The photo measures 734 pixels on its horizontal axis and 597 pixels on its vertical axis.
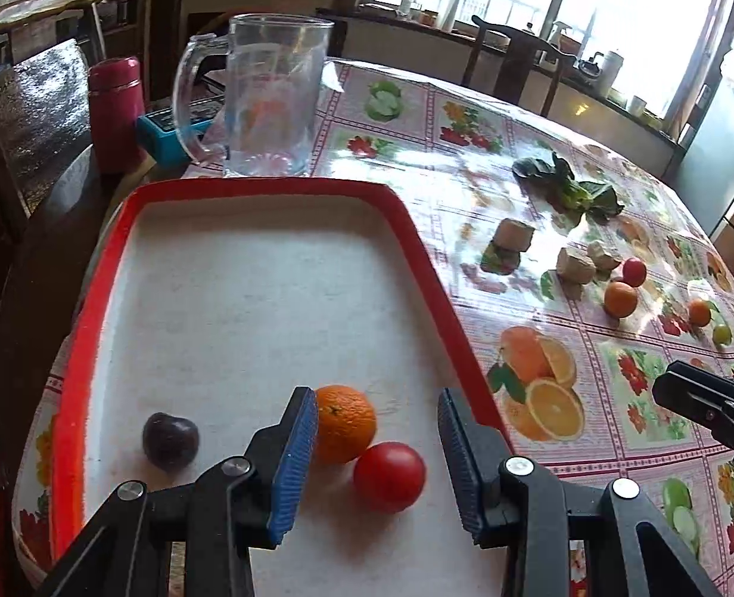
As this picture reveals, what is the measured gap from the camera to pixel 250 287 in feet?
0.733

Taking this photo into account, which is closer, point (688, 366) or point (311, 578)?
point (311, 578)

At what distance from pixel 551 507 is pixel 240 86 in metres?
0.296

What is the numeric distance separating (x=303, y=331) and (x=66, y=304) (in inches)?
7.76

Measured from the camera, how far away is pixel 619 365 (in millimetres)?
245

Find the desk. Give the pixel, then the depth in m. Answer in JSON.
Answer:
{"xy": [603, 447], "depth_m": 0.191}

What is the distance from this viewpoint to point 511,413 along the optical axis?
0.201m

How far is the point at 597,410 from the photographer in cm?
21.1

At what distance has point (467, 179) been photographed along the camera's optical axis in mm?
386

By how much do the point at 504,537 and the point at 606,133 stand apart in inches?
75.83

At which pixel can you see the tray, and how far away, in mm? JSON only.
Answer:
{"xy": [96, 292], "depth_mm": 166}

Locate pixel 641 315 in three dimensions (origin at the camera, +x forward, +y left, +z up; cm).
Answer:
(29.9, -28.1, -1.6)

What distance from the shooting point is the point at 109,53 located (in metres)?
0.832

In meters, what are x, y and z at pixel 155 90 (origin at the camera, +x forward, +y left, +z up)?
(1.334, 1.018, 0.990)

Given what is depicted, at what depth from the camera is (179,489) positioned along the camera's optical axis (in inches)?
2.79

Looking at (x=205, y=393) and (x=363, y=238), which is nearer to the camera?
(x=205, y=393)

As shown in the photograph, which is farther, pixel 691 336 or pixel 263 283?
pixel 691 336

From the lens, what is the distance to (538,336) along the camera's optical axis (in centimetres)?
24.8

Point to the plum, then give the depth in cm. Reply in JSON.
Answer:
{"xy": [170, 441], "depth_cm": 13.3}

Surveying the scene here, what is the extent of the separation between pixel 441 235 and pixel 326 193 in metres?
0.104
